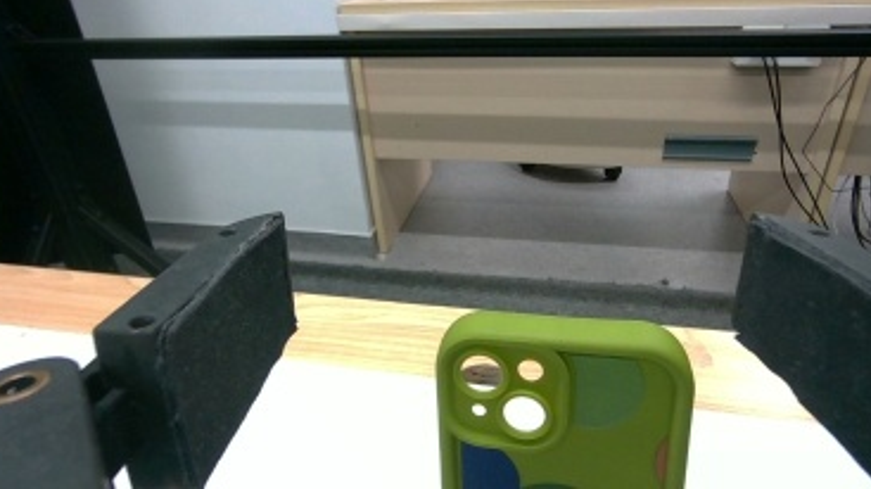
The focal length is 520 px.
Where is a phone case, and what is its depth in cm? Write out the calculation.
Position in the image: (566, 388)
Edges: (437, 399), (691, 399)
Span in the image = 691 - 437 = 254 px
Real span: about 7.5 cm
Depth = focal length * real span / span in the image = 520 * 7.5 / 254 = 15.4 cm
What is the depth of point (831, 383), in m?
0.078
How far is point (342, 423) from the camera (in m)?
0.312
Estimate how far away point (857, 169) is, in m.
1.216
